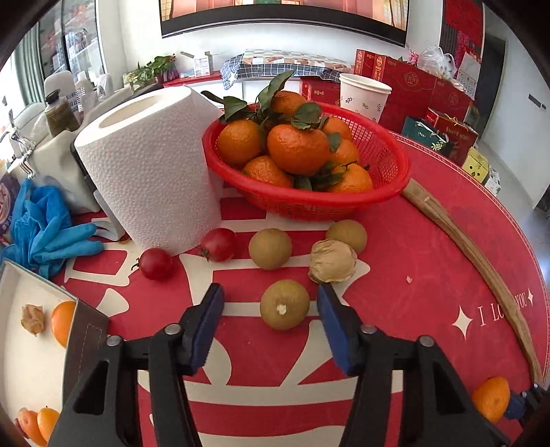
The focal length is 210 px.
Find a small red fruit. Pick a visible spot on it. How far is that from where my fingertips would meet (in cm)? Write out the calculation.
Where the fingertips would meet: at (269, 289), depth ~ 13.1 cm
Small red fruit: at (218, 246), depth ~ 12.5 cm
Forward = object depth - fingertip depth = 12.5 - 13.1 = -0.6 cm
Right of the fingertips ~ -3.1 cm
Down from the fingertips ~ -2.8 cm
Total distance = sqrt(forward**2 + right**2 + down**2) = sqrt((-0.6)**2 + (-3.1)**2 + (-2.8)**2) = 4.2 cm
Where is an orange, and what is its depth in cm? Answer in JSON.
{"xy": [300, 152], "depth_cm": 11.8}
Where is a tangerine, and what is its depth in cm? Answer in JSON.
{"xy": [262, 168], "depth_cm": 13.9}
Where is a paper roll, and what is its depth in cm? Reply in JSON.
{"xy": [142, 154], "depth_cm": 8.1}
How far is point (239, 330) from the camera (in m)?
0.111
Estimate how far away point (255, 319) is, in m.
0.116
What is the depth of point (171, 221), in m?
0.119
